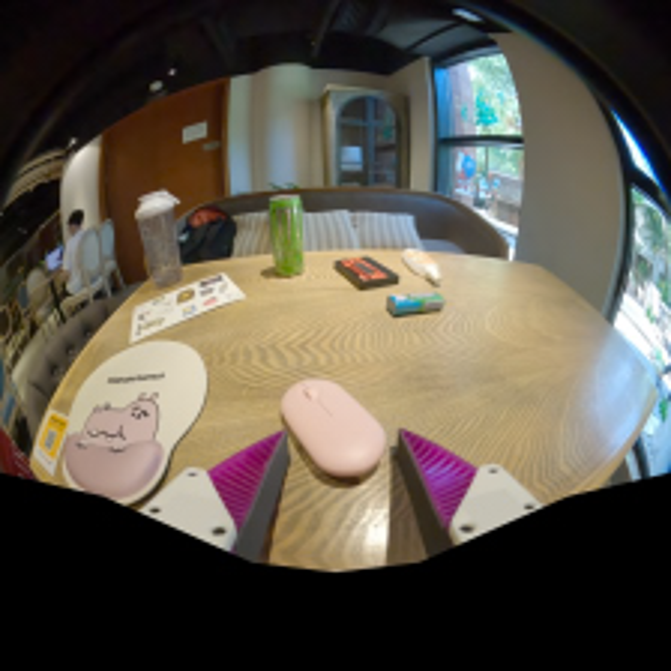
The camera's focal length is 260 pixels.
Find the distance between the white container at <160, 235> and the camera. Measure in centimeters. Leave out the unit. -> 41.6
Which is nearest the camera out of the brown box at <363, 271> and the round cream mouse mat at <127, 420>? -> round cream mouse mat
How far off is the printed sheet at <187, 301> from whoever took this picture (centimeters)? Leave out the unit. -> 41.7
Depth-wise, which is further back, the pink oval mouse at <334, 429> or the round wooden table at <510, 360>? -> round wooden table
the camera and the green cup at <289, 232> more than 58 cm apart? -> no
Checking: how far is the point at <238, 492> from my camera right now (centimeters)? Leave out the unit. -> 8.6
